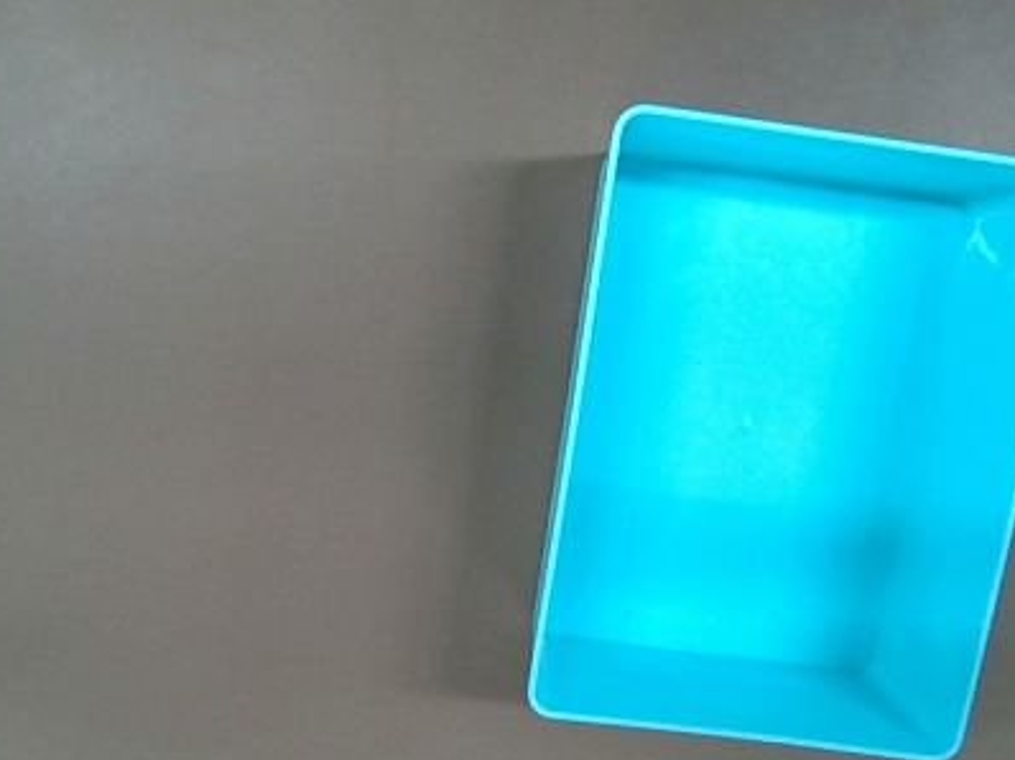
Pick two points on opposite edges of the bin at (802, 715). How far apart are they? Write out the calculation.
Real size: about 32.7 cm
Edge pixels: (762, 740), (853, 137)
Size in the image = sqrt((853 - 762)^2 + (740 - 137)^2) = 610 px
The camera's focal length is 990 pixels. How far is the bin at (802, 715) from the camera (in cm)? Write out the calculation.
Depth = focal length * real size / size in the image = 990 * 32.7 / 610 = 53.1 cm
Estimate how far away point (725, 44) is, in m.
0.573
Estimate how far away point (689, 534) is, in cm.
62.6
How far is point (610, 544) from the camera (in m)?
0.627
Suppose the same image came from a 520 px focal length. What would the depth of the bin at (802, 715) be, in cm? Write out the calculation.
Depth = focal length * real size / size in the image = 520 * 32.7 / 610 = 27.9 cm
